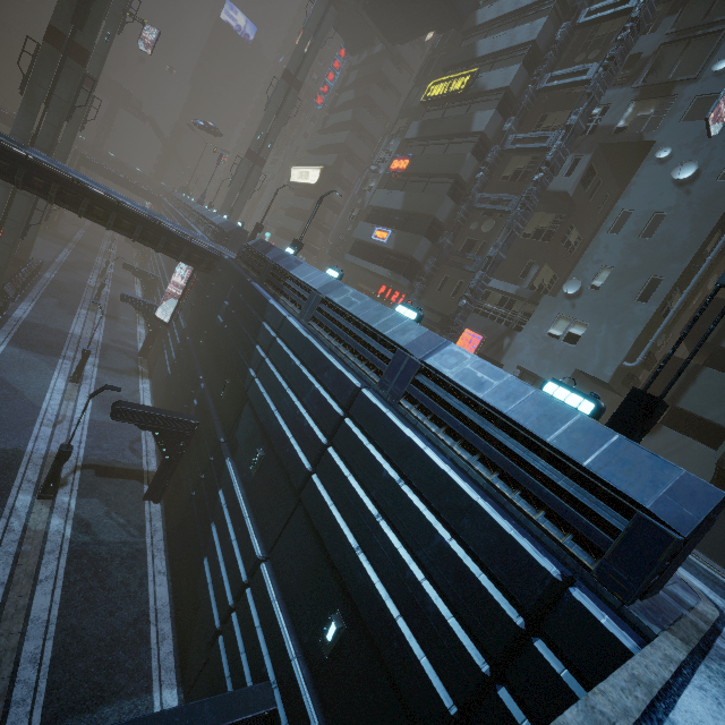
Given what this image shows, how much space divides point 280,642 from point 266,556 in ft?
7.70

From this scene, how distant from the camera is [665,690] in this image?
359cm

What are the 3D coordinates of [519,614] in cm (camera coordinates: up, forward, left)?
(-383, 550, -238)

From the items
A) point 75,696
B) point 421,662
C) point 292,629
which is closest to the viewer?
point 421,662

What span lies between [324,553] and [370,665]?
8.24ft

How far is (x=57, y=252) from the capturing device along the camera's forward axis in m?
46.3

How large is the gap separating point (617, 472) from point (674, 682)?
8.34 ft

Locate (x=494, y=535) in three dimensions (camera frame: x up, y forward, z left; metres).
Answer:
(-2.87, 6.03, -2.19)

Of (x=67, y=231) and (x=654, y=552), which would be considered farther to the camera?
(x=67, y=231)

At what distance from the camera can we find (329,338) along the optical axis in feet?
40.6

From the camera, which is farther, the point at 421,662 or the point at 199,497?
the point at 199,497

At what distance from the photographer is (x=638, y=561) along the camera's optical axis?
496cm

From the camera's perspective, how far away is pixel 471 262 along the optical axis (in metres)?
24.8

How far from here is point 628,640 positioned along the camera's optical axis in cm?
453

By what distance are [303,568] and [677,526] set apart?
8.04 m

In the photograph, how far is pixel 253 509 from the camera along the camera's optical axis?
1212 centimetres

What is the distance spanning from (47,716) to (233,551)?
5931 millimetres

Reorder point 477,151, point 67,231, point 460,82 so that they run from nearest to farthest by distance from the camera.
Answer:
1. point 477,151
2. point 460,82
3. point 67,231

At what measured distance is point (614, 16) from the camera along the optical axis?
67.4 feet

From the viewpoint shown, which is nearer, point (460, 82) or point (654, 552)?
point (654, 552)

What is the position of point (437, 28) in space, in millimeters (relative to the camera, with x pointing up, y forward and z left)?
(30111, 32719, -6799)

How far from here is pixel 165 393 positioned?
2464 cm

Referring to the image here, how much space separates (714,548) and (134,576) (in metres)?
21.3
